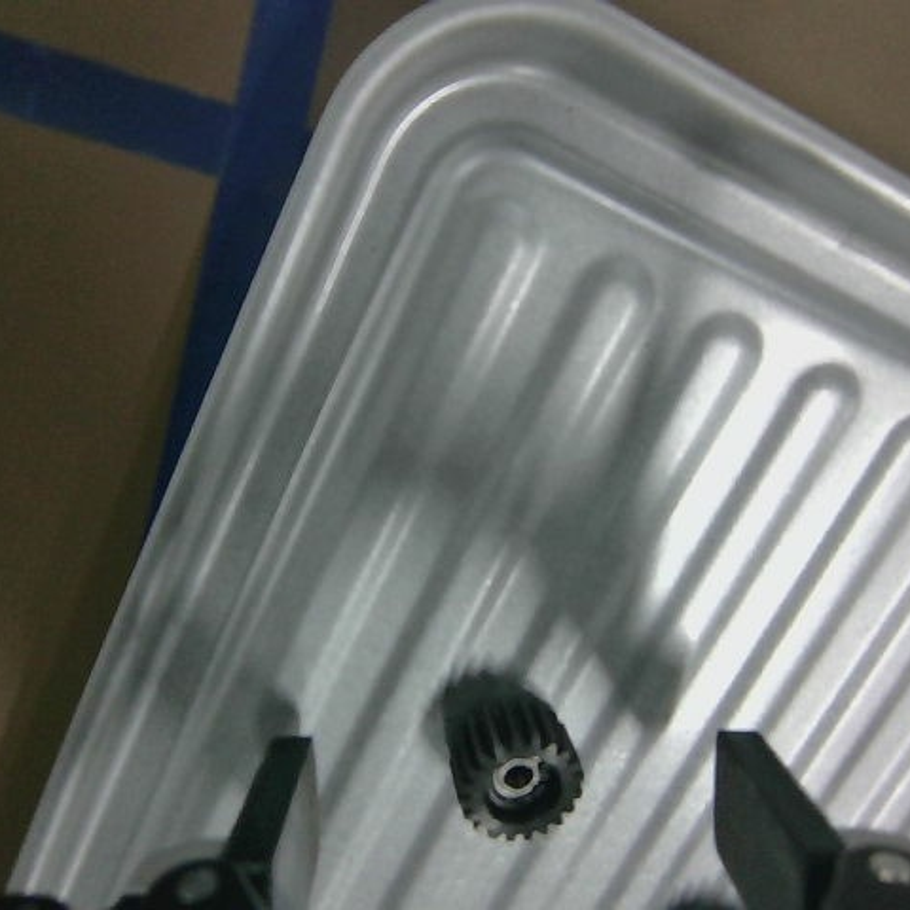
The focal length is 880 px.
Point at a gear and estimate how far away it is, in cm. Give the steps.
Position in the image: (516, 772)
Opposite edges: (492, 675), (532, 833)
Apparent size = √((532 - 492)² + (833 - 675)²) = 163 px
True size ≈ 2.6 cm
Depth = focal length × true size / apparent size = 880 × 2.6 / 163 = 14.0 cm
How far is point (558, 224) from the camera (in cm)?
13.1
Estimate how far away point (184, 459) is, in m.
0.135
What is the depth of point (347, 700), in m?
0.151
